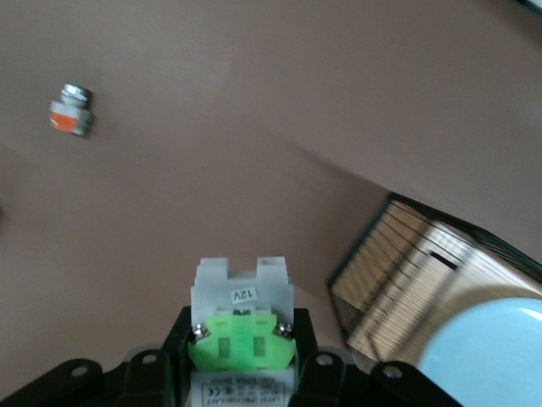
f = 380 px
### Estimate depth: the red button at 65,123. Measure in centimeters. No need to be exact.
Approximately 50 centimetres

### At what distance from the camera does the surface at 118,251 appear? Measure in centimeters. No need to be exact.
Approximately 55 centimetres

### Checking: how far is the surface at 9,59 from the red button at 65,123? Measure in centimeters. No need to be exact.
Approximately 13 centimetres

